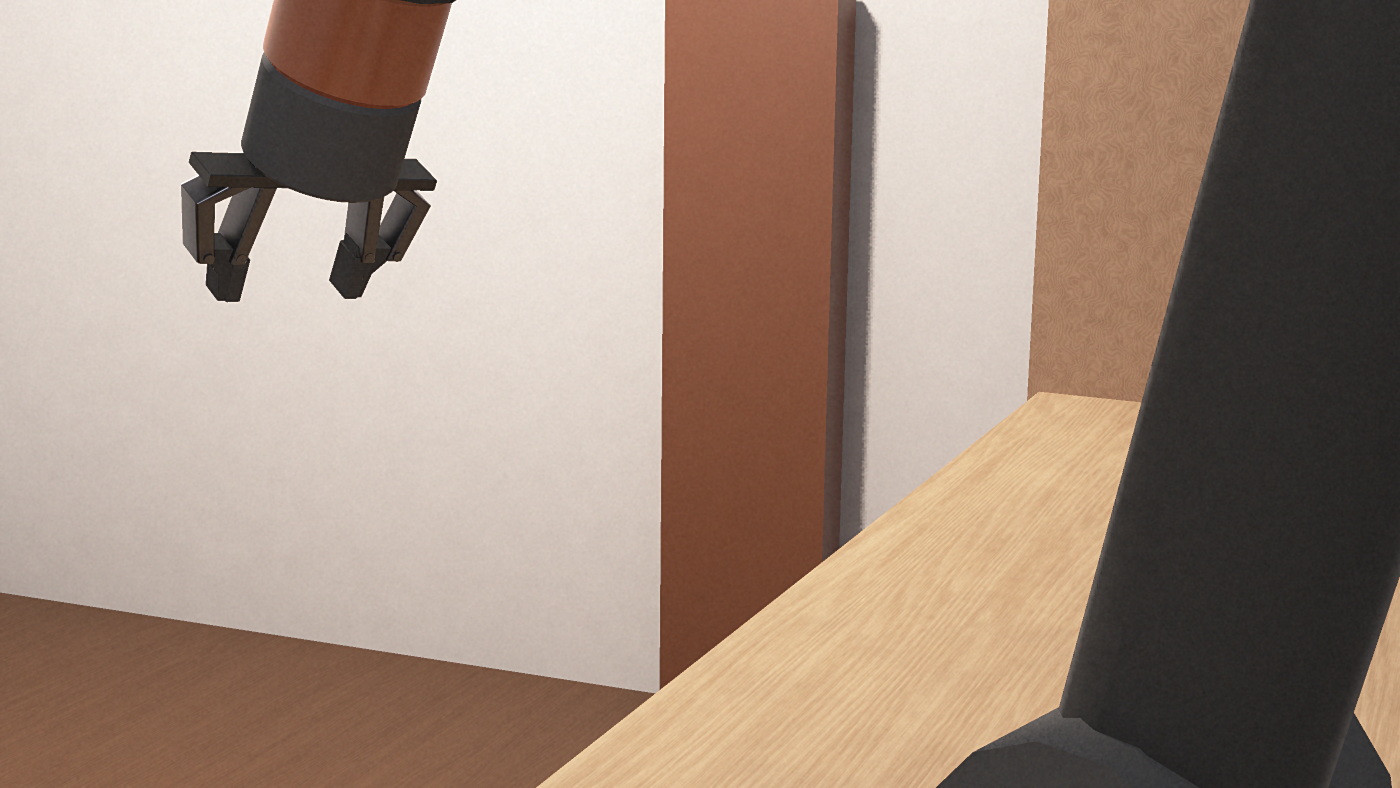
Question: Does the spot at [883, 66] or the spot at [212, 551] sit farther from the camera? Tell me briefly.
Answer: The spot at [212, 551].

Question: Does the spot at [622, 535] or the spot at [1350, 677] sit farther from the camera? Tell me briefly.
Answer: The spot at [622, 535].

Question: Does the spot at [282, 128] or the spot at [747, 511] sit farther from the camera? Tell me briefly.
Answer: The spot at [747, 511].

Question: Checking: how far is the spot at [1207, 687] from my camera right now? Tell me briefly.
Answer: Close to 0.5 m.

